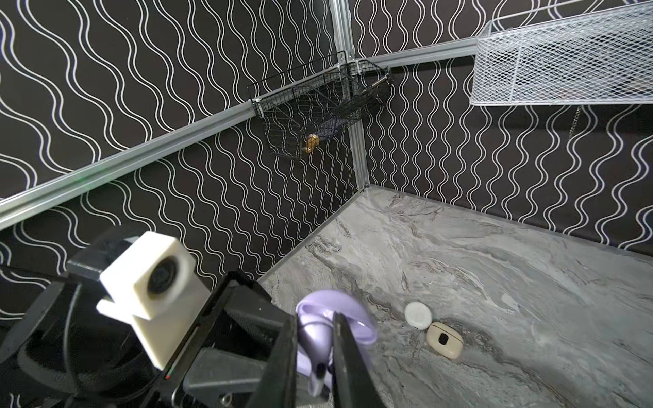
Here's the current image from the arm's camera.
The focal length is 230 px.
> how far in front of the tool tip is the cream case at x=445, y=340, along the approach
183 millimeters
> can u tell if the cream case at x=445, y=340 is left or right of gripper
right
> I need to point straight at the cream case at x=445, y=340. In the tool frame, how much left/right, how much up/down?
right 229 millimeters and down 295 millimeters
